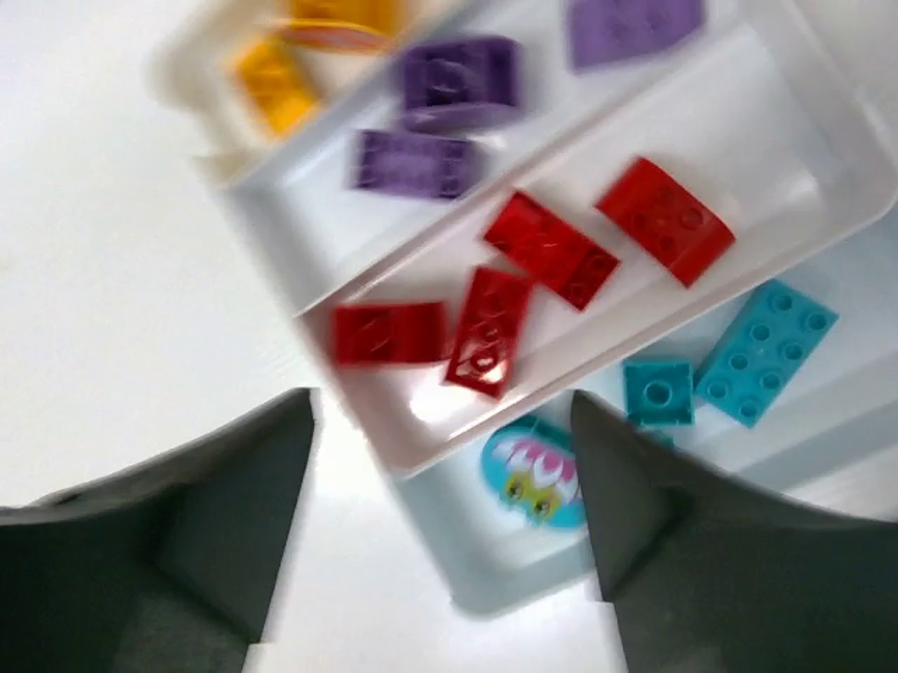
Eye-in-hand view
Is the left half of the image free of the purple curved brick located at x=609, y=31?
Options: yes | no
yes

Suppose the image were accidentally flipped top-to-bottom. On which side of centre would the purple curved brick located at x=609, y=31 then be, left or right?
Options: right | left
right

